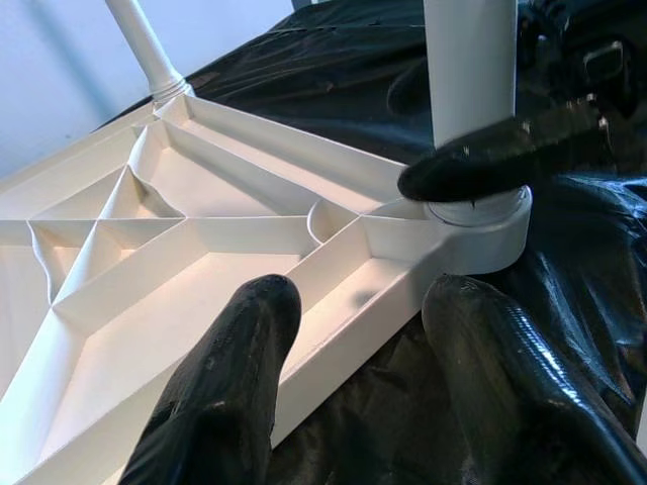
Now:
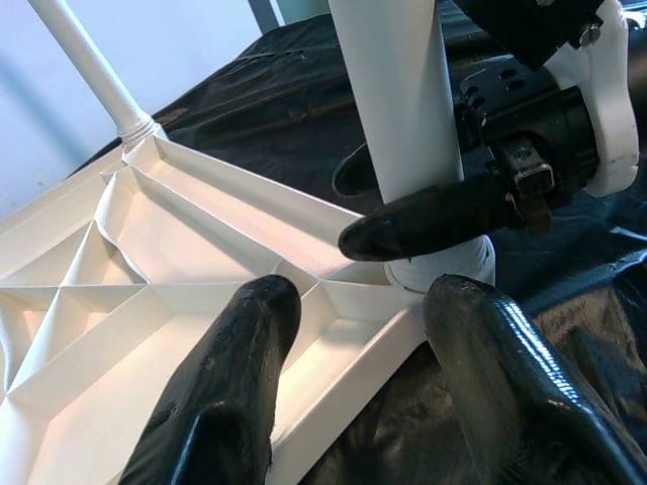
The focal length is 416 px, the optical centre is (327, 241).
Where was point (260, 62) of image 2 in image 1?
[291, 35]
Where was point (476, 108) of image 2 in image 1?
moved
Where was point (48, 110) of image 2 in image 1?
[81, 65]
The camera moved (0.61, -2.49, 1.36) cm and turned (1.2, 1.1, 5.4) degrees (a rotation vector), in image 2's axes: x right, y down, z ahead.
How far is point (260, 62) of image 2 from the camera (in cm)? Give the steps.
Same point in image 1: (291, 35)
Lens distortion: small
With the camera's turn undone = (291, 35) rotated by (-1.2, -1.1, -5.4) degrees = (265, 50)
Shift in y = 50 - 62 = -12 px
Pixels from centre = 50 - 241 = -191 px
Depth = (focal length * move down - pixels from centre * move ahead) / shift = (416 * (-2.49) - (-191) * 1.36) / (-12) = (-1035.84 - (-259.76)) / (-12) = -776.08 / (-12) = 64.7 cm
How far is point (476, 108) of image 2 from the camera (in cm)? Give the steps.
Same point in image 1: it moved, so can't triangulate
Depth by eye: about 15.0 cm
